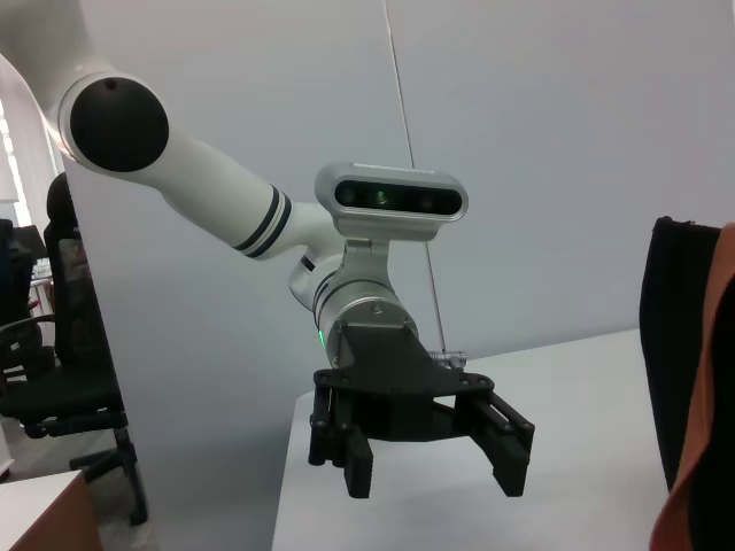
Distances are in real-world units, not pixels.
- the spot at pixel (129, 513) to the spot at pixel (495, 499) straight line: 8.3 ft
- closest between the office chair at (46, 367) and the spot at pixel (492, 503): the spot at pixel (492, 503)
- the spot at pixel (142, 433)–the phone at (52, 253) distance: not in this picture
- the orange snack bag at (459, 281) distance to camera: no orange snack bag in this image
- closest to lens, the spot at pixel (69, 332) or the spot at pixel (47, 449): the spot at pixel (69, 332)
